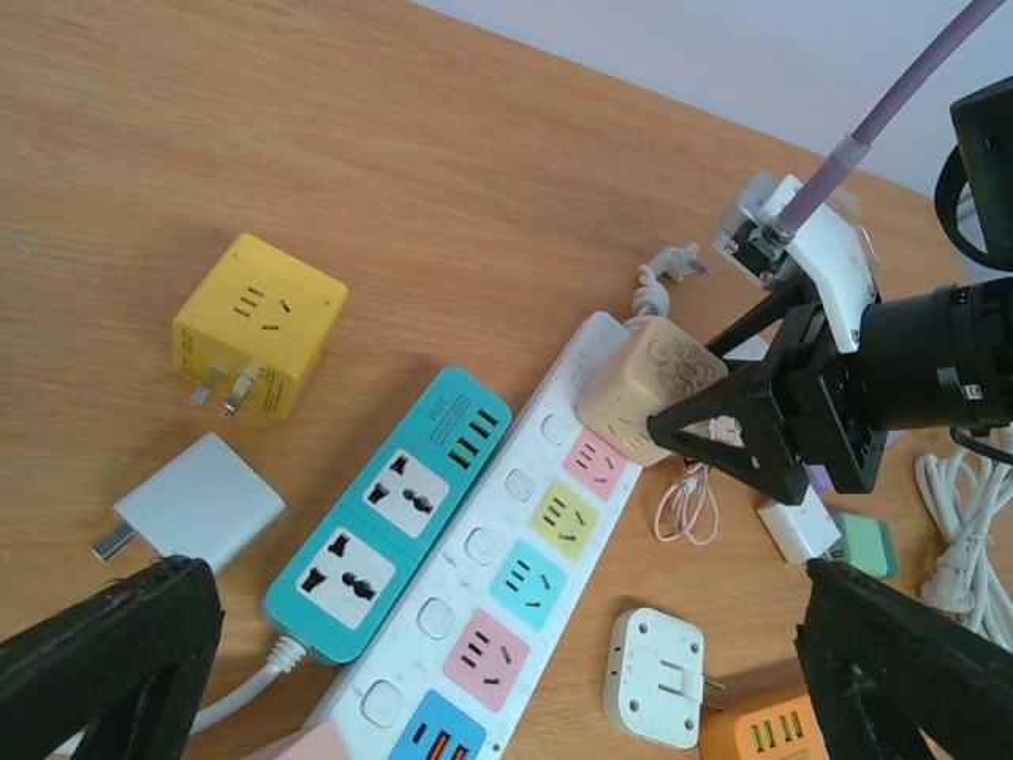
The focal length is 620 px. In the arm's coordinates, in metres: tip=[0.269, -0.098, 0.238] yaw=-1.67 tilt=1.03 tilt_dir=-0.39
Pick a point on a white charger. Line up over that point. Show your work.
White charger: at (201, 507)
Spot straight below the gripper: (289, 673)
Offset right in the picture ≈ -0.050 m
Offset up in the picture ≈ 0.062 m
Picture right, in the arm's axes = (cos(yaw), sin(yaw)) = (cos(-1.67), sin(-1.67)) = (-0.099, -0.995)
Picture up, in the arm's axes = (-sin(yaw), cos(yaw)) = (0.995, -0.099)
Move = offset right × picture right + offset up × picture up = -0.050 × (-0.099, -0.995) + 0.062 × (0.995, -0.099) = (0.067, 0.044) m
Goal = tip + move = (0.269, -0.098) + (0.067, 0.044) = (0.336, -0.054) m
Distance to move = √(0.067² + 0.044²) = 0.080 m
Lined up already (within 0.02 m)? 0.080 ≥ 0.02, so no
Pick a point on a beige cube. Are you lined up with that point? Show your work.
Beige cube: at (662, 364)
Spot straight below the gripper: (289, 673)
Offset right in the picture ≈ 0.157 m
Offset up in the picture ≈ 0.153 m
Picture right, in the arm's axes = (cos(yaw), sin(yaw)) = (cos(-1.67), sin(-1.67)) = (-0.099, -0.995)
Picture up, in the arm's axes = (-sin(yaw), cos(yaw)) = (0.995, -0.099)
Move = offset right × picture right + offset up × picture up = 0.157 × (-0.099, -0.995) + 0.153 × (0.995, -0.099) = (0.137, -0.171) m
Goal = tip + move = (0.269, -0.098) + (0.137, -0.171) = (0.406, -0.269) m
Distance to move = √(0.137² + (-0.171)²) = 0.219 m
Lined up (within 0.02 m)? 0.219 ≥ 0.02, so no
